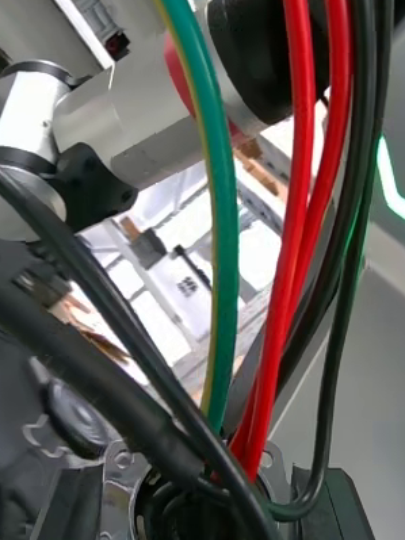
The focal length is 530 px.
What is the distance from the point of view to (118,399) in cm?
8.6

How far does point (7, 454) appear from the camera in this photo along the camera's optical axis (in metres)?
2.307

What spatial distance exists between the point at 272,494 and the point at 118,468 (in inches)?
1.19

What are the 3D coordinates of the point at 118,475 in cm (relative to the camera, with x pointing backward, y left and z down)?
(-10.2, 1.6, 3.9)

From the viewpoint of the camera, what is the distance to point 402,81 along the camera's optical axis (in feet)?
0.514

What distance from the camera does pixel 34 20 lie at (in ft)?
9.159

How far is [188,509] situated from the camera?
0.093 metres

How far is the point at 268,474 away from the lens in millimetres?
107

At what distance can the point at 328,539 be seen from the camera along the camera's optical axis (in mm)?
93

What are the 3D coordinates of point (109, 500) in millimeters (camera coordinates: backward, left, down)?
(-101, 17, 43)

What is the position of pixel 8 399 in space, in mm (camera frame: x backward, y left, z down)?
(-2584, 924, 620)

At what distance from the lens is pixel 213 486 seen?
0.287 ft

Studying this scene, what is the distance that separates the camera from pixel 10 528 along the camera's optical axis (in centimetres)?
209.5
